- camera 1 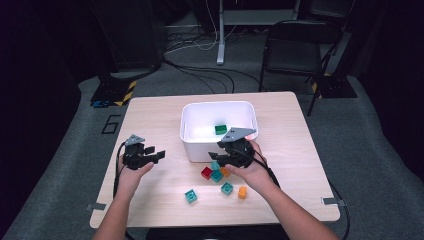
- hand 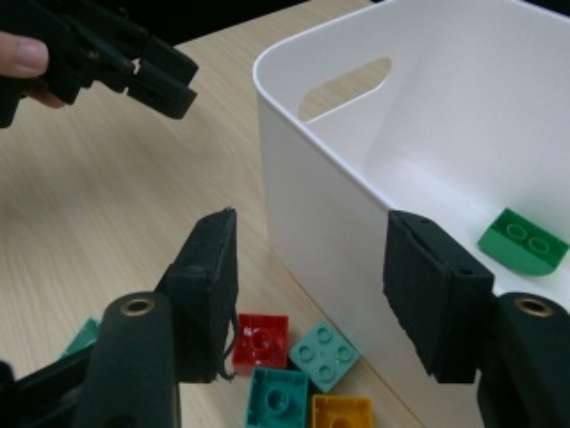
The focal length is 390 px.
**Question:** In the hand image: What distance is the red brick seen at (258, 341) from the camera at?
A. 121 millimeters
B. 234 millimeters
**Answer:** B.

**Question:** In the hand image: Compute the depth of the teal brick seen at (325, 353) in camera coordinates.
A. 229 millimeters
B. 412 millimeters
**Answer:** A.

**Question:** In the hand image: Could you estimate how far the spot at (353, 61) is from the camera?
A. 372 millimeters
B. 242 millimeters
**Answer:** B.

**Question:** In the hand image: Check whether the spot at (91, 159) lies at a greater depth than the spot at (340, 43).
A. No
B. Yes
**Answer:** B.

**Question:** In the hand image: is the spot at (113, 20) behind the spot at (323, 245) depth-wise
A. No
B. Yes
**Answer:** B.

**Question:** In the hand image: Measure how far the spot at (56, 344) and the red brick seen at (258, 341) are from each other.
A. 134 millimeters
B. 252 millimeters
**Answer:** A.

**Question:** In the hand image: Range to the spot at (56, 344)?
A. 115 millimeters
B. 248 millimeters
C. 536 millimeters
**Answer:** B.

